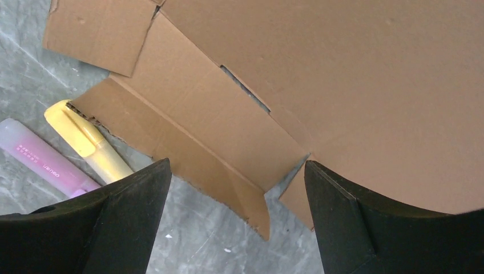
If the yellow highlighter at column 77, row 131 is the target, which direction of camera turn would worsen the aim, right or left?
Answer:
right
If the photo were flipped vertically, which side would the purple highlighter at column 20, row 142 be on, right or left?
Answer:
left
